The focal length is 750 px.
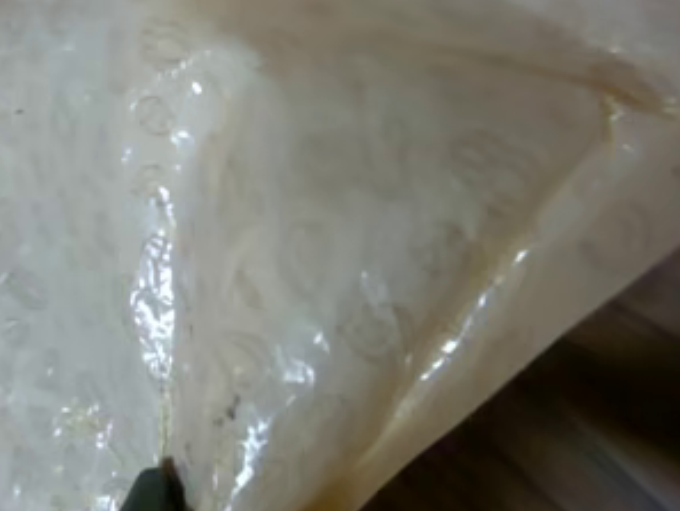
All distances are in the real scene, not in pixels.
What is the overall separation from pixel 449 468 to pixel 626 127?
0.054 meters

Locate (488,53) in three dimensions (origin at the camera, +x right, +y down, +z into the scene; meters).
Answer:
(0.017, -0.024, 0.090)

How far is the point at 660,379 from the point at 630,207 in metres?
0.021

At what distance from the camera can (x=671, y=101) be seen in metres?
0.083

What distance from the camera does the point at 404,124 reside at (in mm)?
93

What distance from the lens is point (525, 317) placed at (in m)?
0.094

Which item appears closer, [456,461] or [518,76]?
[518,76]

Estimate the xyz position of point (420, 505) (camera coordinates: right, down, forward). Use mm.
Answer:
(12, 38, 116)

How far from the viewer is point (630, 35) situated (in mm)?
83

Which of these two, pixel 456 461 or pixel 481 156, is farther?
pixel 456 461

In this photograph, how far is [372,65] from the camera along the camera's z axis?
95 millimetres

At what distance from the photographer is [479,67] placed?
0.091 meters

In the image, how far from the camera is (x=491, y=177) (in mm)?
91

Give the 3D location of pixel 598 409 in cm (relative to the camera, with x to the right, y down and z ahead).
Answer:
(3.1, 1.9, 9.8)

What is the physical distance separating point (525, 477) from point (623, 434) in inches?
0.60

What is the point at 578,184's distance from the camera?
88 millimetres

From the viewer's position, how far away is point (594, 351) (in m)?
0.097
